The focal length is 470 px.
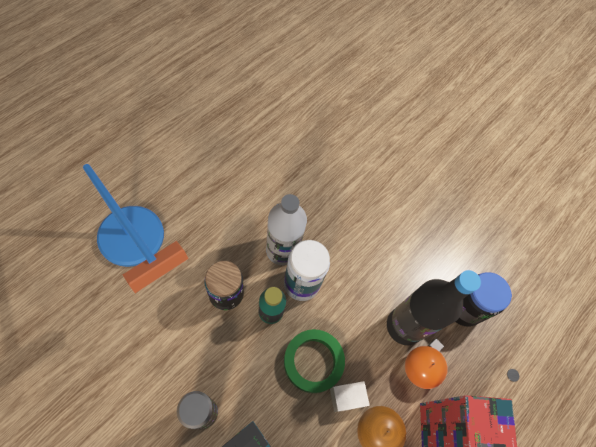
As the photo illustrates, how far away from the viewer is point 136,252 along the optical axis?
0.912m

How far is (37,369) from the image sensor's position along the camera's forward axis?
82.7 cm

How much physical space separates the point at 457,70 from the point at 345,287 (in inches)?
26.28

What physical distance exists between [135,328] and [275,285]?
27.5 cm

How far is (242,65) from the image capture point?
1148mm

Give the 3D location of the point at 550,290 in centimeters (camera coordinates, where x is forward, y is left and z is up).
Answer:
(97.6, -52.9, -14.1)

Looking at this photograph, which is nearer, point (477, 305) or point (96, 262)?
point (477, 305)

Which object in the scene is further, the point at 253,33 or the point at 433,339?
the point at 253,33

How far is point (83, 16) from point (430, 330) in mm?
1102

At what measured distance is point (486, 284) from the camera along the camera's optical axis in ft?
2.743

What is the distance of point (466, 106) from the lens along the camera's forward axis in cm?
115.9

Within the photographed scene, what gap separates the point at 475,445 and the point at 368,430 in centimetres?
18.2

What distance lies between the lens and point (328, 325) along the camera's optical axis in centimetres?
90.5

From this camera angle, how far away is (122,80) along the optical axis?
1.099m

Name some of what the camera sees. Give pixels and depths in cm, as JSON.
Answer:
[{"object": "jar", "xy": [486, 300], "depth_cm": 82.3}, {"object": "bottle", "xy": [284, 229], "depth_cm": 79.8}, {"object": "can", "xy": [197, 410], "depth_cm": 70.0}]

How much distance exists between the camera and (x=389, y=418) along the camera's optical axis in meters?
0.778

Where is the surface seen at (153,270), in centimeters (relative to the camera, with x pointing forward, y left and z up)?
(67.1, 20.7, -6.8)

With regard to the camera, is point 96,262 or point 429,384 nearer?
point 429,384
